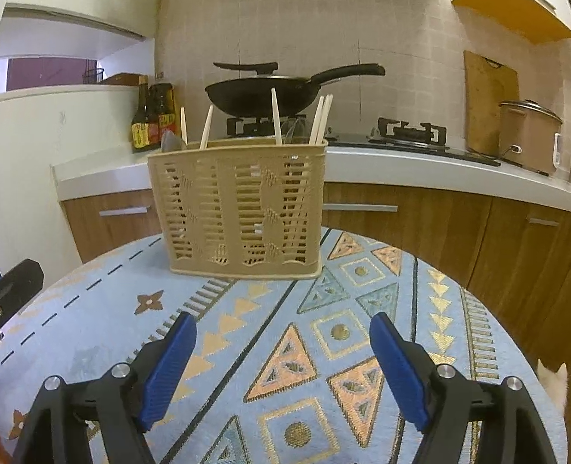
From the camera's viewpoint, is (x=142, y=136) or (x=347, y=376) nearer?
(x=347, y=376)

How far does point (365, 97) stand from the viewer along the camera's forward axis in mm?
878

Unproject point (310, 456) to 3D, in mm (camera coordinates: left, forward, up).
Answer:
(-15, 119, -136)

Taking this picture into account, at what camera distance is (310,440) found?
12.9cm

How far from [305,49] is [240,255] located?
2.959 ft

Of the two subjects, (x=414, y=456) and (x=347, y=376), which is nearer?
(x=414, y=456)

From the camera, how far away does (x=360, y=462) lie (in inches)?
4.37

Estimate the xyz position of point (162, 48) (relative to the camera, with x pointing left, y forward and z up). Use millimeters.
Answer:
(513, 827, 787)

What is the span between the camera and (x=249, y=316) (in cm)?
23.8

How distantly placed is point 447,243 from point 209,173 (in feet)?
1.549

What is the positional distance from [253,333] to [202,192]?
0.144 metres

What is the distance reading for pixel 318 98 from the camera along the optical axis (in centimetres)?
88.9

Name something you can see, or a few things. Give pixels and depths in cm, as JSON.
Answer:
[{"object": "cloth", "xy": [329, 358], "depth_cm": 19.2}]

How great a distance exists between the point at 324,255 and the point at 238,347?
6.80 inches

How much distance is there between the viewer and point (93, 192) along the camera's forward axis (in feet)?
1.551

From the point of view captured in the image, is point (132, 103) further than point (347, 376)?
Yes

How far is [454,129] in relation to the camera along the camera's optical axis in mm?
875

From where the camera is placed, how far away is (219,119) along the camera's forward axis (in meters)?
0.953
